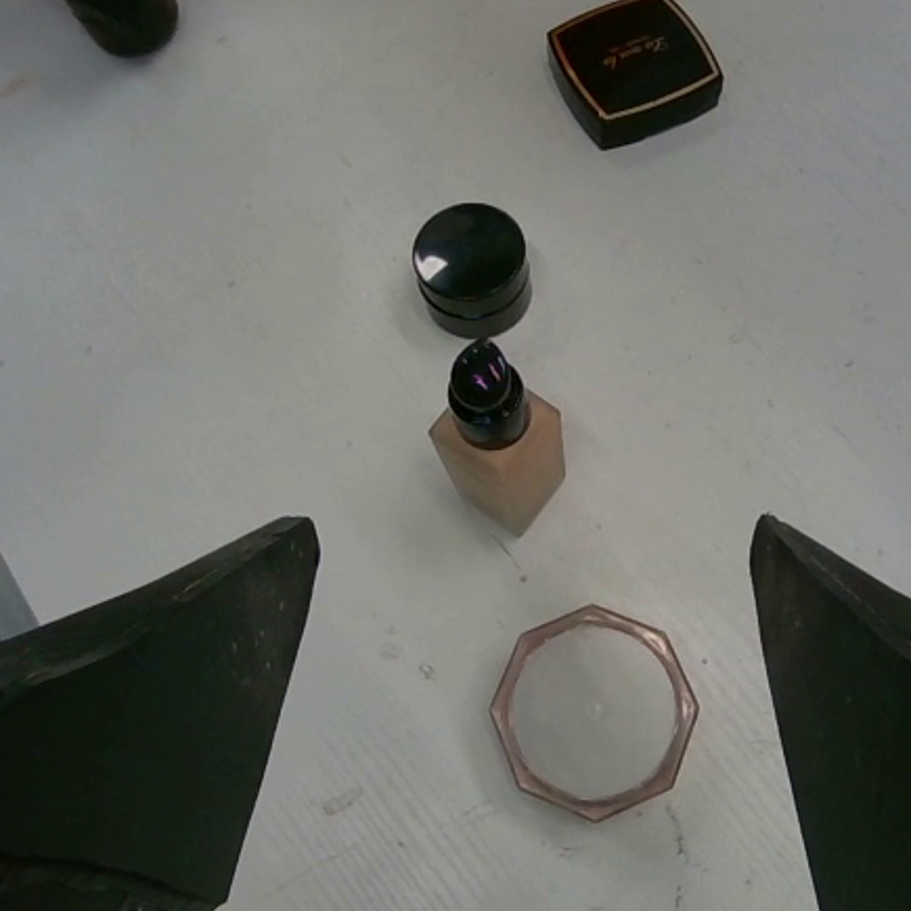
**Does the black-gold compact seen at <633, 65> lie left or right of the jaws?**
Right

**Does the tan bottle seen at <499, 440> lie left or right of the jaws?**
Left

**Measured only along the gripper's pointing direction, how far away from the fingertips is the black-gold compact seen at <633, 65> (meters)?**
Roughly 0.287 m

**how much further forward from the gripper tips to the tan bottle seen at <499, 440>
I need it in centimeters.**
Roughly 7.8 cm

